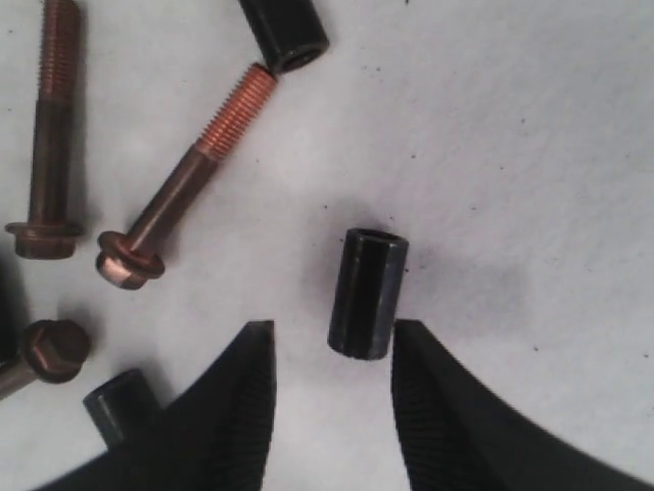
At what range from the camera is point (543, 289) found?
0.142 metres

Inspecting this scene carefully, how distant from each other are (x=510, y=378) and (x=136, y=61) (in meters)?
0.140

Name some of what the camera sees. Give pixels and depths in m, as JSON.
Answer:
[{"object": "black sleeve", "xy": [368, 294], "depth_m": 0.131}]

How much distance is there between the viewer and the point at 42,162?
0.464 feet

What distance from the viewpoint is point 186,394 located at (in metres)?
0.084

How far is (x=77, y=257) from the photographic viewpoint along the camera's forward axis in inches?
6.04

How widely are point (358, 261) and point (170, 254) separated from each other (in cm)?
5.8

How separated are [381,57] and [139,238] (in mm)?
83

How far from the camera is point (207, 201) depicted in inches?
5.82

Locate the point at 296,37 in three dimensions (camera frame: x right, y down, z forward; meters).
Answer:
(-0.008, -0.046, 0.126)

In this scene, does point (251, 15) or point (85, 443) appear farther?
point (85, 443)

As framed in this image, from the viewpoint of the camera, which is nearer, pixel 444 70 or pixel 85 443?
pixel 444 70

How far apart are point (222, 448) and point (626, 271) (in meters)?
0.121

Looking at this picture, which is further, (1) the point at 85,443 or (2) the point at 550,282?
(1) the point at 85,443

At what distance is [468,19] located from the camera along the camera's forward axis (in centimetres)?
13.5

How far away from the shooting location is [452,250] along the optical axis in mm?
143

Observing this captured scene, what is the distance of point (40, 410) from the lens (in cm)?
16.2

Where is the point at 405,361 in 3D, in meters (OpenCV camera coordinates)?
(0.016, 0.028, 0.102)
